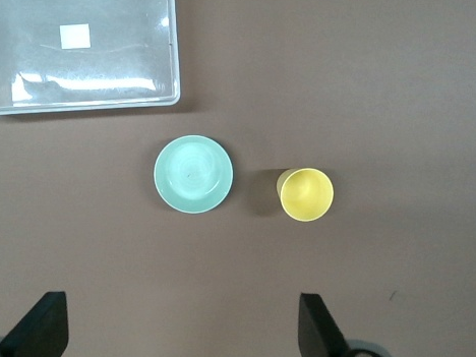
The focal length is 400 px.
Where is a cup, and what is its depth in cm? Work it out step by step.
Location: (304, 189)
Edges: (305, 168), (305, 221)
Size in pixels = 221 − 168 = 53 px
Actual size ≈ 7.8 cm
Depth = focal length × actual size ÷ size in pixels = 400 × 7.8 ÷ 53 = 58.9 cm
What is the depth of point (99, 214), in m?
0.647
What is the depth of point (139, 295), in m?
0.665
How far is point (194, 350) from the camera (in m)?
0.678
